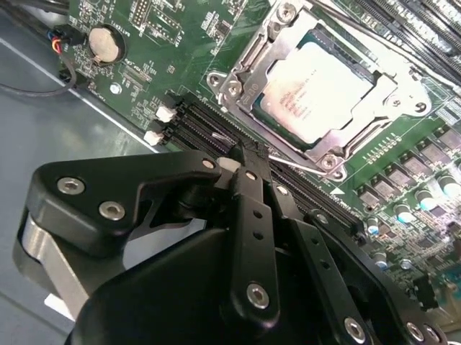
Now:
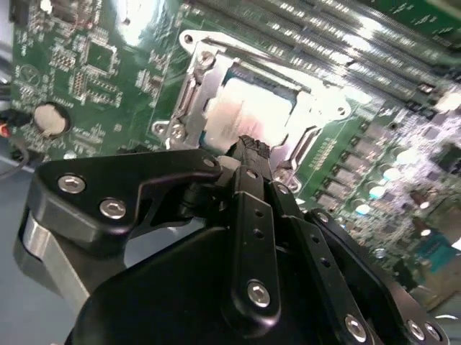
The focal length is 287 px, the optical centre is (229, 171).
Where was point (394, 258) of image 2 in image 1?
[419, 272]
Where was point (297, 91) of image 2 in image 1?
[378, 74]
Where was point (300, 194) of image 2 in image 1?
[342, 184]
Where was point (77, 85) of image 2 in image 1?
[139, 12]
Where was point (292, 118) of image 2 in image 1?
[362, 103]
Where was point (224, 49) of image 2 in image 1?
[310, 6]
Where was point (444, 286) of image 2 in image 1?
out of view
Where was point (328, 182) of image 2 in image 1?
[377, 179]
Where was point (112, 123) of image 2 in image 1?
[166, 64]
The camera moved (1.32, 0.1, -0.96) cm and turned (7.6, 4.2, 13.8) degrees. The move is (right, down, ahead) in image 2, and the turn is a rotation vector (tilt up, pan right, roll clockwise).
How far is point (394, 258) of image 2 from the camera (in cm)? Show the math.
Same point in image 1: (419, 272)
Lens distortion: small
Without the rotation = (419, 272) rotated by (-7.6, -4.2, -13.8) degrees = (421, 264)
Parallax in x = 421 - 394 = 27 px
Pixels from centre = 421 - 229 = 192 px
Depth = (focal length * move right - pixels from centre * move ahead) / parallax = (287 * 1.32 - 192 * (-0.96)) / 27 = (378.84 - (-184.32)) / 27 = 563.16 / 27 = 20.9 cm
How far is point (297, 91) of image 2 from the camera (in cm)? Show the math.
Same point in image 1: (378, 74)
Lens distortion: small
Without the rotation = (378, 74) rotated by (-7.6, -4.2, -13.8) degrees = (326, 89)
Parallax in x = 326 - 297 = 29 px
Pixels from centre = 326 - 229 = 97 px
Depth = (focal length * move right - pixels from centre * move ahead) / parallax = (287 * 1.32 - 97 * (-0.96)) / 29 = (378.84 - (-93.12)) / 29 = 471.96 / 29 = 16.3 cm
